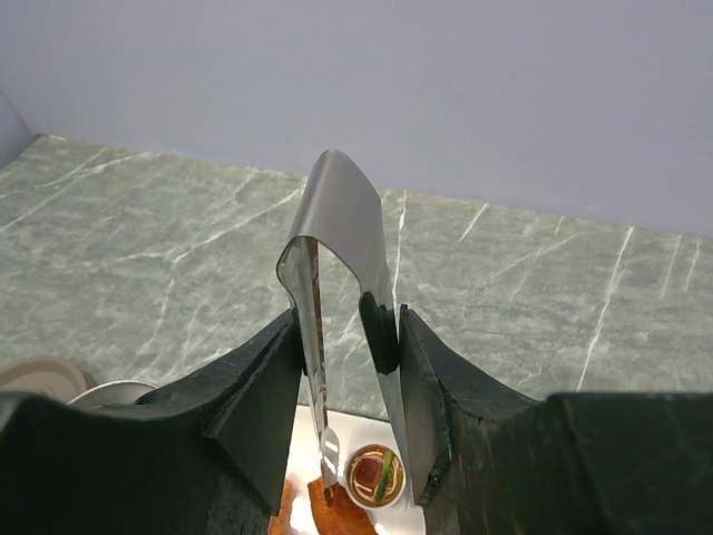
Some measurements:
So how far away from us is the point at 182,341 in this picture (cm)?
40.3
Given the point at 634,244 and the point at 672,353, return the one farther from the camera.
point at 634,244
Give me the direct distance from the point at 182,341 to the point at 177,176. In cm, please.
24.1
